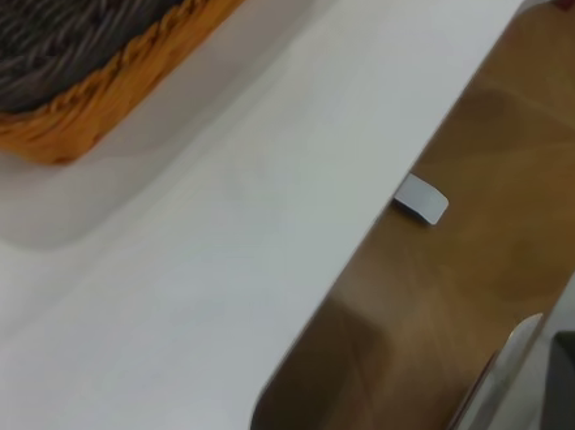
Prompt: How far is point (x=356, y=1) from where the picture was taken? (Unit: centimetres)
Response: About 45.9 centimetres.

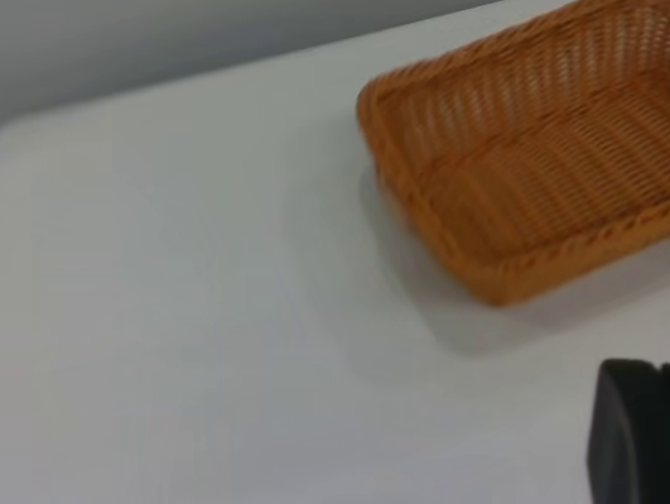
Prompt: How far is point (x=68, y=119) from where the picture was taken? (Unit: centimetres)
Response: About 67.1 centimetres.

